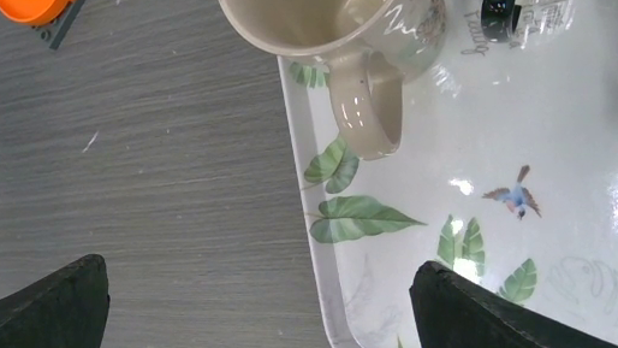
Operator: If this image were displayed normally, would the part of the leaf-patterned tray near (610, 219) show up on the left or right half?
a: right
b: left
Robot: a
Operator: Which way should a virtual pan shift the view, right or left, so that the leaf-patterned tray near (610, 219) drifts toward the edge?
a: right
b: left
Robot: b
